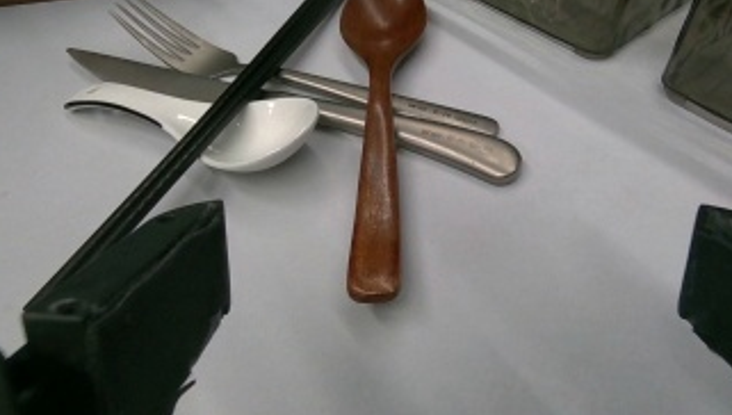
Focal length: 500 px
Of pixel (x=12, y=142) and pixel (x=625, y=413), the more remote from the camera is pixel (x=12, y=142).
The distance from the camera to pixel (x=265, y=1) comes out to 0.28 m.
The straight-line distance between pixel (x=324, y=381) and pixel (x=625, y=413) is 0.08 m.
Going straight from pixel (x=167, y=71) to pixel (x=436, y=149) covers 0.14 m.
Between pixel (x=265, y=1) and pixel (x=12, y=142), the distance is 0.14 m.
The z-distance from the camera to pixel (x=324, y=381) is 0.14 m.
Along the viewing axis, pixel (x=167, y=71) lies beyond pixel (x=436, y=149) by 0.05 m.
